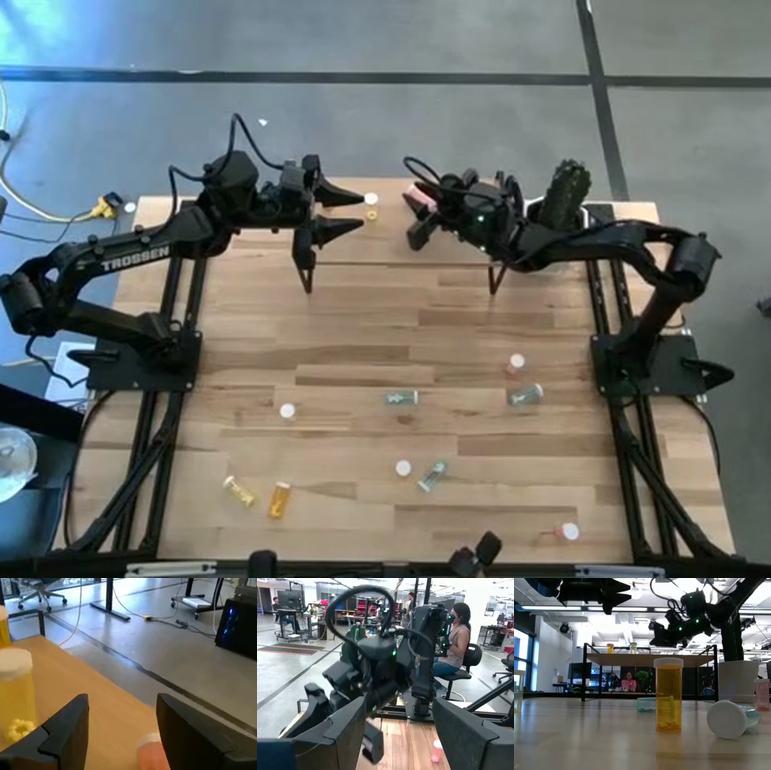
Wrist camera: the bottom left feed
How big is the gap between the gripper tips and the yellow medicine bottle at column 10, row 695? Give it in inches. 3.0
